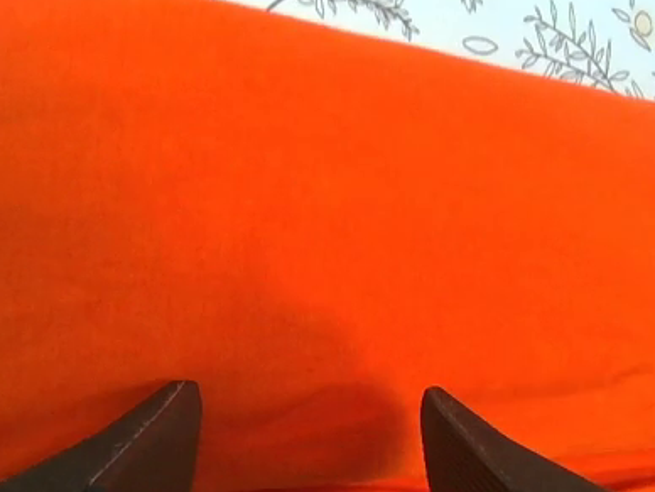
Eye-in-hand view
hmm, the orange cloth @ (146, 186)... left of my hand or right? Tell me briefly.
Left, no doubt.
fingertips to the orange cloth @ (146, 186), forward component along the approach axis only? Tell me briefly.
The orange cloth @ (146, 186): 3.1 cm.
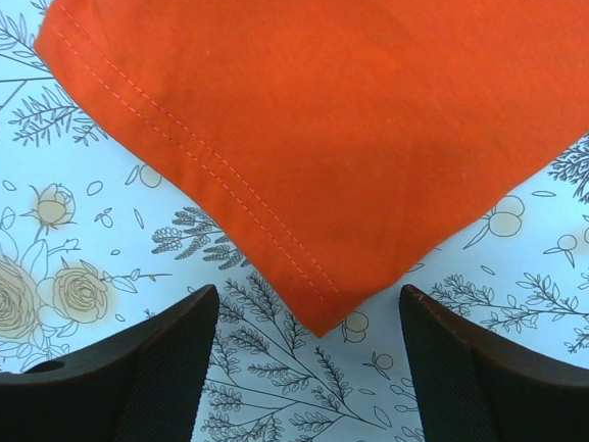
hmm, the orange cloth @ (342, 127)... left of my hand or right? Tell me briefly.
Right, no doubt.
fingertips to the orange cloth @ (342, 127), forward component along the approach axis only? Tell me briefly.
The orange cloth @ (342, 127): 3.9 cm.
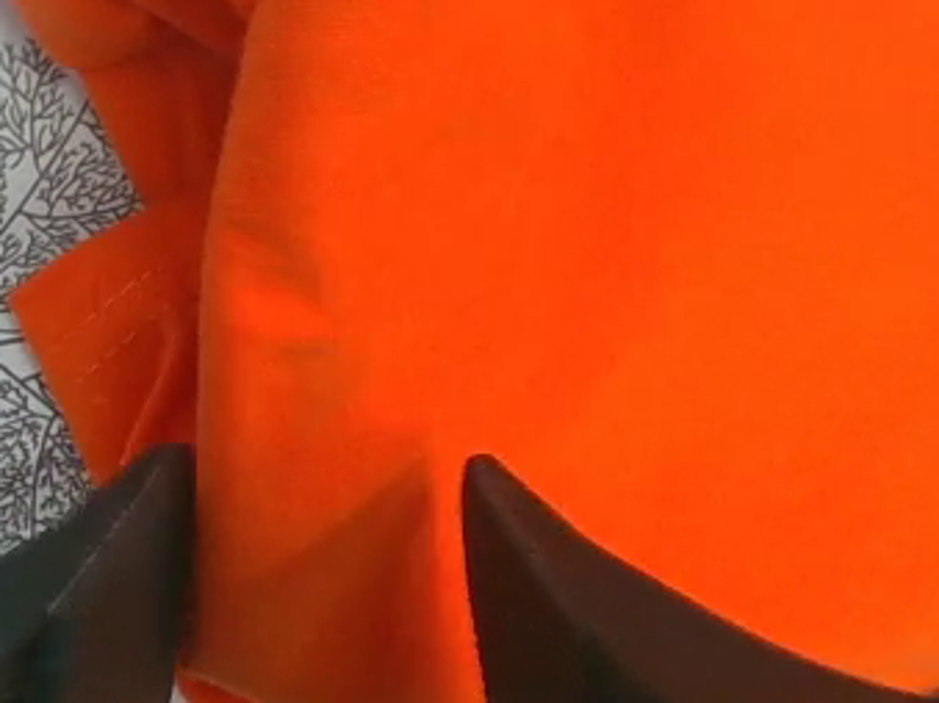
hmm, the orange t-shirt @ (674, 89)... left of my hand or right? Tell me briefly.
Right, no doubt.
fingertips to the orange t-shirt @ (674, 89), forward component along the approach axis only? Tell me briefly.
The orange t-shirt @ (674, 89): 7.2 cm.
